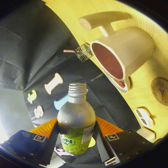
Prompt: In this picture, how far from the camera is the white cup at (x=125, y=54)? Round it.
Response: Approx. 7 centimetres

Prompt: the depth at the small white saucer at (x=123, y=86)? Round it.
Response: Approx. 28 centimetres

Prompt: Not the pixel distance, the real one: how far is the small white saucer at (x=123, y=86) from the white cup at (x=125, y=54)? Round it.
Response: Approx. 25 centimetres

